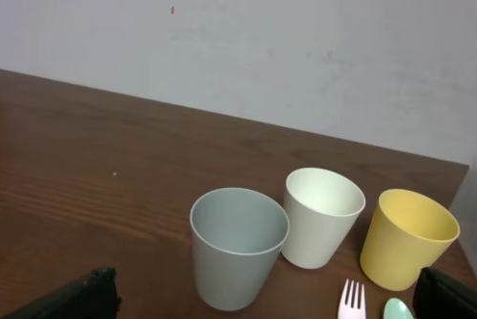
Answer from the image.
**Question:** Relative to the TCP, is the cup at 237,218 off to the right?
**Answer:** no

**Question:** Compute the distance along the gripper's forward axis from the finger tips to the cup at 237,218.
**Answer:** 6.6 inches along the approach axis.

